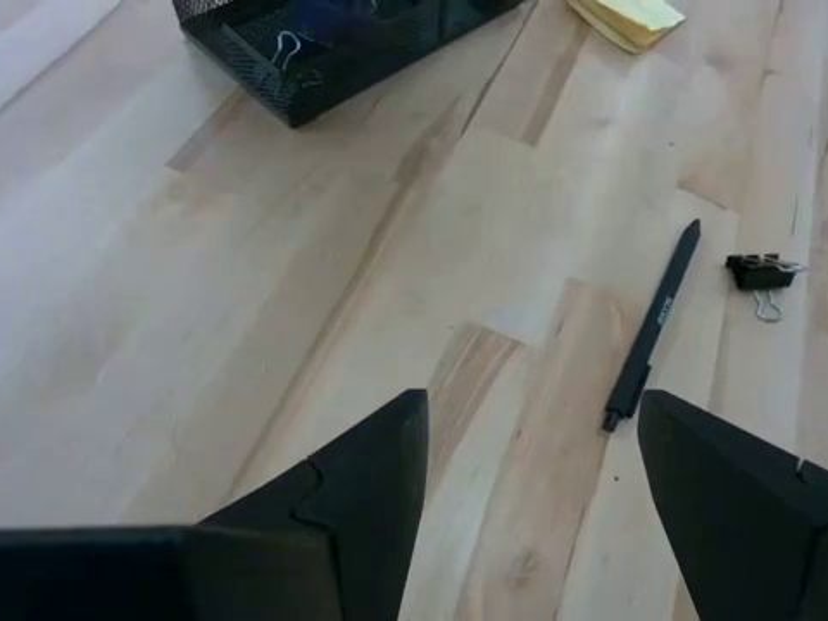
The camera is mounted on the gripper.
With col = 1 - int(2 * x / width), which index would the black clip get, column 1 or column 0?
Column 0

Does the black clip appear somewhere other than right of the photo's centre?
No

